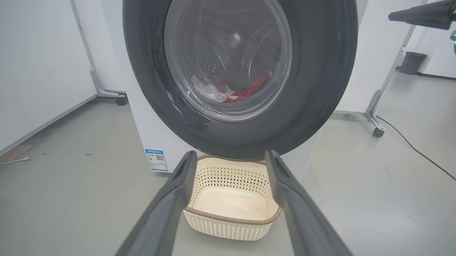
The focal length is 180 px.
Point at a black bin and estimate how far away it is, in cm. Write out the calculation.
Pixel: (411, 62)
Edges: (406, 73), (417, 53)
Size in the image = sqrt((417 - 406)**2 + (73 - 53)**2) = 23 px
True size ~ 29.7 cm
Depth = focal length * true size / size in the image = 180 * 29.7 / 23 = 232.4 cm
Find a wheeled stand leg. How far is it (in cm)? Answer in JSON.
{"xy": [378, 131], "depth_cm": 101.8}
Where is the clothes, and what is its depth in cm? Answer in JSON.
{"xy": [244, 92], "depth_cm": 51.1}
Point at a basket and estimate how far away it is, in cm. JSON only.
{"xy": [231, 220], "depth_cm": 40.1}
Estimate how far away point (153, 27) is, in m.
0.394
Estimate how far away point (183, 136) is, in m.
0.490
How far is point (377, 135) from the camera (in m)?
1.026
